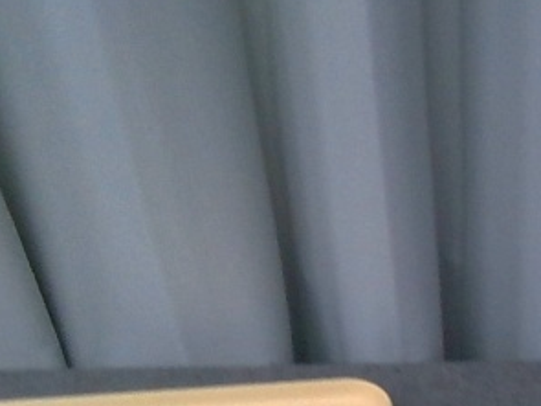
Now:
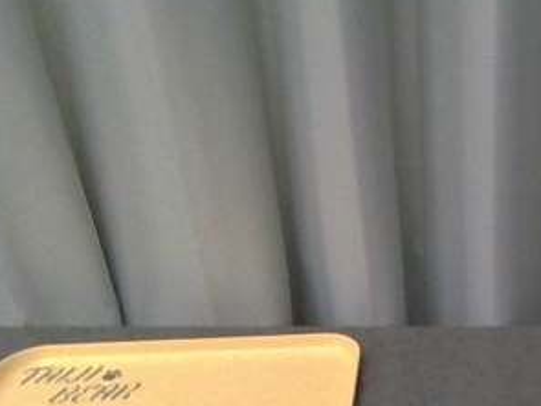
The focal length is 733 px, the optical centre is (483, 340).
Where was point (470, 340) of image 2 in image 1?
[534, 382]
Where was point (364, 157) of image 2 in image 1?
[391, 137]
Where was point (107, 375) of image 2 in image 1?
out of view
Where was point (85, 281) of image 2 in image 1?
[10, 314]
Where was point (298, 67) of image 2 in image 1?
[298, 9]
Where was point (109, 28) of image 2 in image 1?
out of view
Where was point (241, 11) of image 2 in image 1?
out of view
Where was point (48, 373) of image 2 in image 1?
out of view
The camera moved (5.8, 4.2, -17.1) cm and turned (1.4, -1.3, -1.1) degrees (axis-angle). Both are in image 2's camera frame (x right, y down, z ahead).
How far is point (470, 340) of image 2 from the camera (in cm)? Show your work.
Match in image 1: (534, 382)
Lens distortion: small
Without the rotation = (534, 382) rotated by (-1.4, 1.3, 1.1) degrees = (550, 401)
Shift in x = 550 - 470 = 80 px
Pixels from centre = 550 - 483 = 67 px
Depth = (focal length · move right - pixels from centre · move ahead) / shift = (733 · 5.8 - 67 · (-17.1)) / 80 = (4251.4 - (-1145.7)) / 80 = 5397.1 / 80 = 67.5 cm
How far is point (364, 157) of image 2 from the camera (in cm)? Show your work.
Match in image 1: (391, 137)
Lens distortion: small
Without the rotation = (391, 137) rotated by (-1.4, 1.3, 1.1) degrees = (412, 155)
Shift in x = 412 - 364 = 48 px
Pixels from centre = 412 - 483 = -71 px
Depth = (focal length · move right - pixels from centre · move ahead) / shift = (733 · 5.8 - (-71) · (-17.1)) / 48 = (4251.4 - 1214.1) / 48 = 3037.3 / 48 = 63.3 cm
